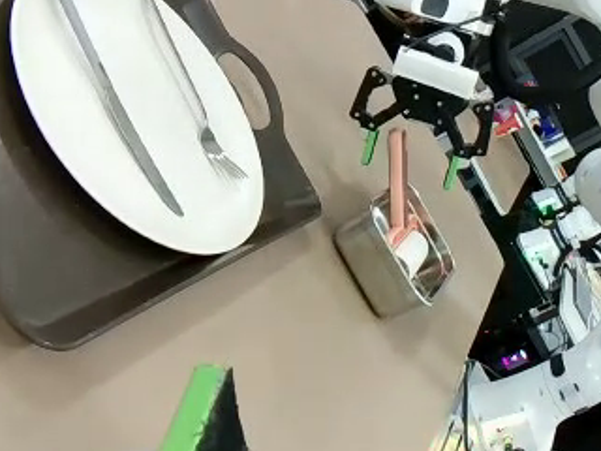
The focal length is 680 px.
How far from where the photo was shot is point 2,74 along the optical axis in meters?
0.400

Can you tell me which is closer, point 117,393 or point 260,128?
point 117,393

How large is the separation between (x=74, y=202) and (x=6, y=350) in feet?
0.382

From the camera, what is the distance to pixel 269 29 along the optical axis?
83.0 cm

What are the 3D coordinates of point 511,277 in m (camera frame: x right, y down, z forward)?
(0.675, 0.171, 2.120)

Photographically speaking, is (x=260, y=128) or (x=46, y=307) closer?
(x=46, y=307)

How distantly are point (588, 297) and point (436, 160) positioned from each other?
1673 millimetres

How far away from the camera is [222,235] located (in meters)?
0.499

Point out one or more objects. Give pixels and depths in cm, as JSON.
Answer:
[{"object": "tray", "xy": [62, 309], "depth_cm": 36.9}]

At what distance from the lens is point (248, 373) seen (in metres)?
0.484

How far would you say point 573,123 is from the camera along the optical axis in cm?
454.4

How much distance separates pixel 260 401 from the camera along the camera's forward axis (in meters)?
0.476

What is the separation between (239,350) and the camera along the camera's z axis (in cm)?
48.9

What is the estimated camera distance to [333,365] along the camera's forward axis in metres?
0.583

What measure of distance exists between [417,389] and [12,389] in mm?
473

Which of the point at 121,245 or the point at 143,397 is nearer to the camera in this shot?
the point at 143,397

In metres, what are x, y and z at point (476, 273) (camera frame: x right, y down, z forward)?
(0.283, 0.079, 1.081)

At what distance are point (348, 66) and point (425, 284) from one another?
1.306ft
